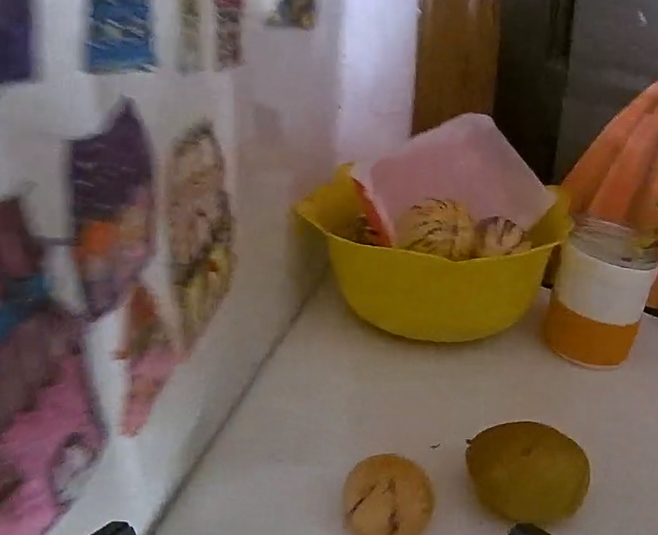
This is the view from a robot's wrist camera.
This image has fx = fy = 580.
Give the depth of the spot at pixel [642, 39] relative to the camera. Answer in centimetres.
61.6
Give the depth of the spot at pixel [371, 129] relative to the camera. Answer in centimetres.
54.9
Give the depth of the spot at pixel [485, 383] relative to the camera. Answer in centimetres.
39.6
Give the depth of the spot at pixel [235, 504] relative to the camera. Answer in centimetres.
27.8
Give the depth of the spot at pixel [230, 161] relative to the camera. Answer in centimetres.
30.2
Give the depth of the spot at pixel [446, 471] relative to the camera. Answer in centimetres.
31.0
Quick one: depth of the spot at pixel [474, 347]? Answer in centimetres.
44.1
